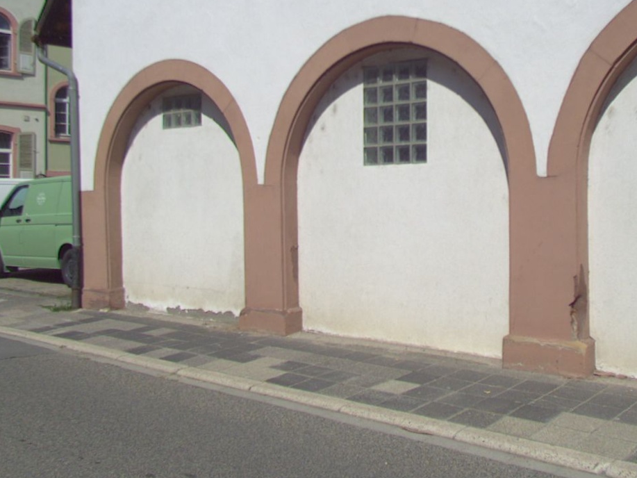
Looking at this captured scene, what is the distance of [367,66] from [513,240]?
2.36 meters

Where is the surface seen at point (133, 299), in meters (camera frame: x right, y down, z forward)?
(-2.51, 0.80, 9.94)

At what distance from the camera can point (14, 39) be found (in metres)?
23.0

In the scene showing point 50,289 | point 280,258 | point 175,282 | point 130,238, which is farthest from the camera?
point 50,289

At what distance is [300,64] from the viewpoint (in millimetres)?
7431

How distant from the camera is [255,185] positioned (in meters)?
7.96

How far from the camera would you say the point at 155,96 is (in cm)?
941

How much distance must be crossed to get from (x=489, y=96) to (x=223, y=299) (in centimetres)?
417

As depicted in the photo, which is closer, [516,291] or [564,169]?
[564,169]

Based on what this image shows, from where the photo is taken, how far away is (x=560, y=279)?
567 cm

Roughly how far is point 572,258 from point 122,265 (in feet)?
21.7

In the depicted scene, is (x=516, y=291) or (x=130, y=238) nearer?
(x=516, y=291)

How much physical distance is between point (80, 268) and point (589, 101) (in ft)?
31.0

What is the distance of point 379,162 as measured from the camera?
715cm

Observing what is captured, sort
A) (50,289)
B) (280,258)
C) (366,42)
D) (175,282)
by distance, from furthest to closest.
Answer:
(50,289)
(175,282)
(280,258)
(366,42)

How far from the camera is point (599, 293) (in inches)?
223

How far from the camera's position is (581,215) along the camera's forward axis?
18.2ft

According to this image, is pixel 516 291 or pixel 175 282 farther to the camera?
pixel 175 282

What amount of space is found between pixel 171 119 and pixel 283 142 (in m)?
2.30

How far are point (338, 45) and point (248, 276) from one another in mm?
2747

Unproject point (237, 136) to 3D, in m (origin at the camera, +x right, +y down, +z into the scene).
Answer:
(-0.92, -1.16, 8.11)

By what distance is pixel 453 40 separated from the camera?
622 centimetres

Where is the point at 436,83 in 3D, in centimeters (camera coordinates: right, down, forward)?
(116, -148, 661)
